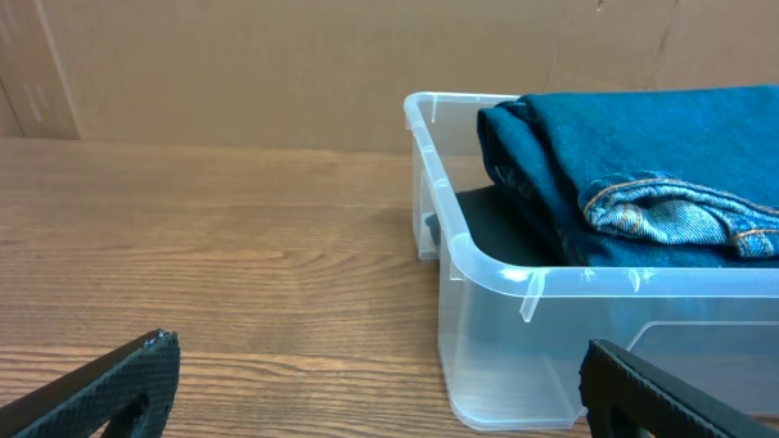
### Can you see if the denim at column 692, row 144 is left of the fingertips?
no

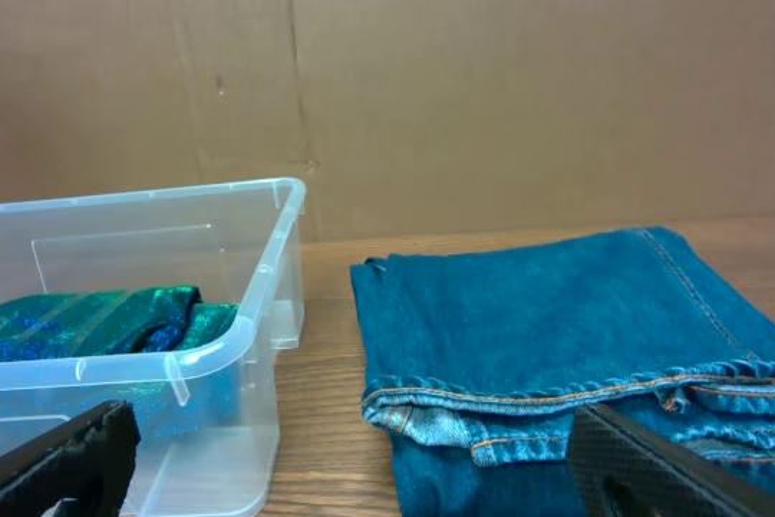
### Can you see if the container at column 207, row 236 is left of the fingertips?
yes

